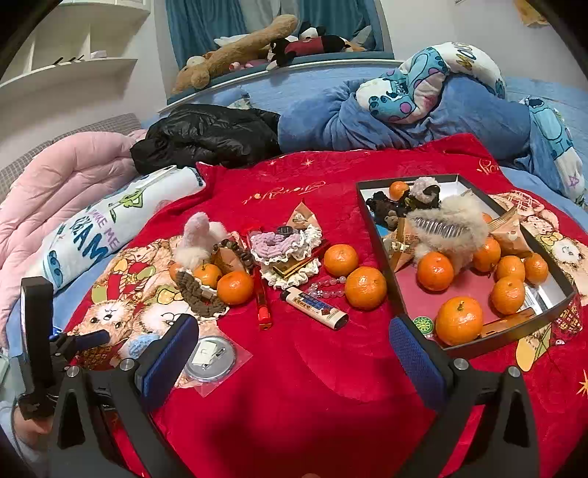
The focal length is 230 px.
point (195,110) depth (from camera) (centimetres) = 73.7
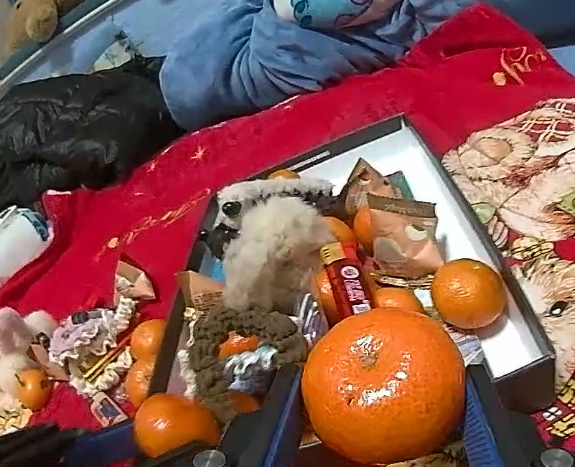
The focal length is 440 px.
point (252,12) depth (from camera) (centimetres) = 80.4
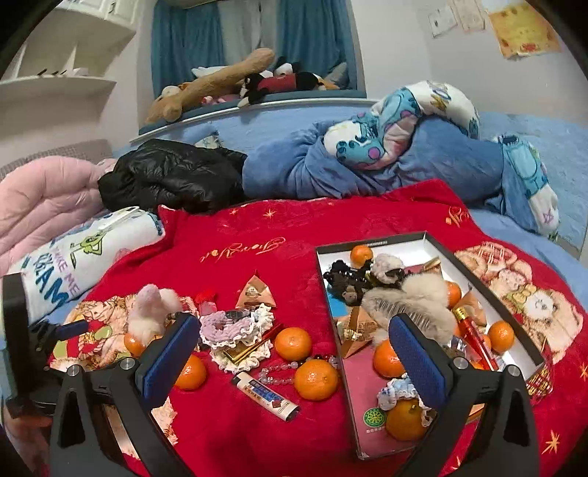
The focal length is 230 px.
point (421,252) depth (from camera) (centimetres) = 34.7
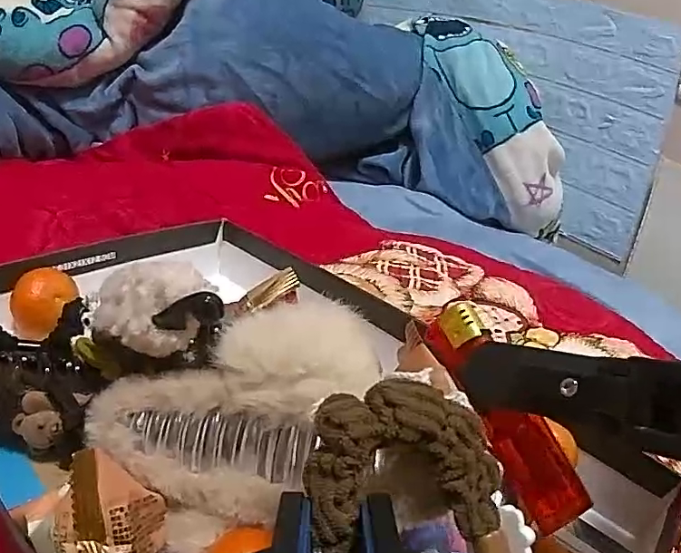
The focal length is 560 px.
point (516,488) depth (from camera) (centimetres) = 15.6
